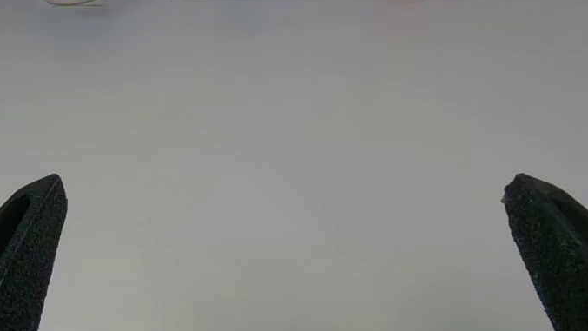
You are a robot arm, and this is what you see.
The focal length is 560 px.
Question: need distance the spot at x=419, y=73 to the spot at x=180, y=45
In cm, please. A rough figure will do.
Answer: 19 centimetres

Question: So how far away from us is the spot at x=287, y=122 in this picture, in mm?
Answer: 378 millimetres

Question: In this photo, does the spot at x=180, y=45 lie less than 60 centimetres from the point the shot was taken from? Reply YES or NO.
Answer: YES

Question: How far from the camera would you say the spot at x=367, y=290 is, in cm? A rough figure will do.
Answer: 27 centimetres

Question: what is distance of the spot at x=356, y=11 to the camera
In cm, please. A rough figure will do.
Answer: 52 centimetres

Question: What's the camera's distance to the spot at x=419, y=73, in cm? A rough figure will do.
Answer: 43 centimetres

